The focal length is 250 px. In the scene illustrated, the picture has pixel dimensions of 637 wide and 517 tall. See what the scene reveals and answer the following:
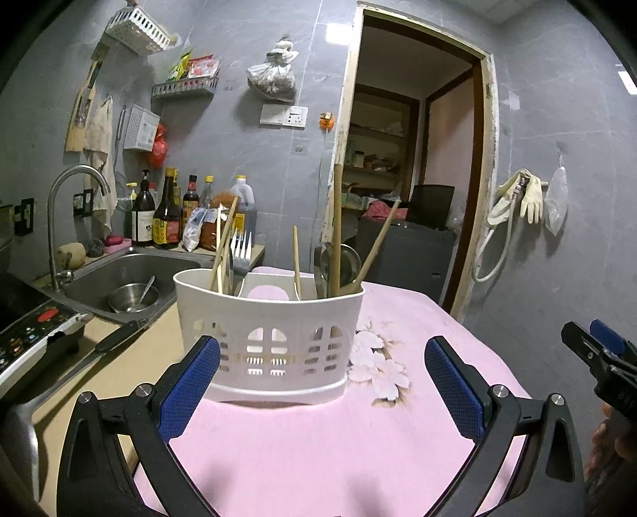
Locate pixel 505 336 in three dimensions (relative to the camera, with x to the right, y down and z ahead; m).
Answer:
(0.822, 0.303, 0.824)

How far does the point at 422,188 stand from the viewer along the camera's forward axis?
1.614 m

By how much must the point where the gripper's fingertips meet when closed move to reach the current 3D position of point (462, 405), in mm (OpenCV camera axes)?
(52, 15, -63)

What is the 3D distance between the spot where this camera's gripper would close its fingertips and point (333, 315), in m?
0.087

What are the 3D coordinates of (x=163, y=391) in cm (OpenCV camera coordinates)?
(-5.3, 4.2, 6.3)

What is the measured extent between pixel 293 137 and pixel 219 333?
808 millimetres

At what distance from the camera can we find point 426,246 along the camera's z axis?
134.1 centimetres

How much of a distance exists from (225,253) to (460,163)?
1.613 meters

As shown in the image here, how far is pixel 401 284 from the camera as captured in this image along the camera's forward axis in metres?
1.385

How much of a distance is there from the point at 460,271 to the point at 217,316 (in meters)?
1.184

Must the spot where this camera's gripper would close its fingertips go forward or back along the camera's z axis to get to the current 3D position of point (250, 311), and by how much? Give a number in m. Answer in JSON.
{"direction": "forward", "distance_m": 0.062}

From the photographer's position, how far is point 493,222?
0.822 meters

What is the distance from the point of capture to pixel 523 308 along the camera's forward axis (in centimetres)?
74.6

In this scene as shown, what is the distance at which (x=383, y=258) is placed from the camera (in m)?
1.326

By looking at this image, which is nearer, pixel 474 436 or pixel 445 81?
pixel 474 436

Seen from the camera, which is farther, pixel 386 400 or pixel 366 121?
pixel 366 121

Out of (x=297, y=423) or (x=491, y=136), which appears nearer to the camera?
(x=297, y=423)

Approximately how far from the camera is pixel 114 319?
277 mm

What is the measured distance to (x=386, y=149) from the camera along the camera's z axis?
2041 millimetres

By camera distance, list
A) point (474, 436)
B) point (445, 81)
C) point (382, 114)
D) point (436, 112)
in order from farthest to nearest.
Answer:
point (382, 114), point (436, 112), point (445, 81), point (474, 436)

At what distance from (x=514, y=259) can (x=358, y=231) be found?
1.108m

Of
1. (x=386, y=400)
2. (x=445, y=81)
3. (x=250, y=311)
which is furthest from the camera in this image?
(x=445, y=81)

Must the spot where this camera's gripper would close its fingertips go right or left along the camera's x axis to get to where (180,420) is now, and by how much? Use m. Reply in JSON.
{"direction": "left", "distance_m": 0.050}

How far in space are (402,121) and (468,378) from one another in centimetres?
245.8

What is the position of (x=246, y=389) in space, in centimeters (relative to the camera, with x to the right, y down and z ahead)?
(-7.4, 12.2, 21.6)

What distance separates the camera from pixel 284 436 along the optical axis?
189mm

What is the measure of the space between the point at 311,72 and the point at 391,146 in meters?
1.541
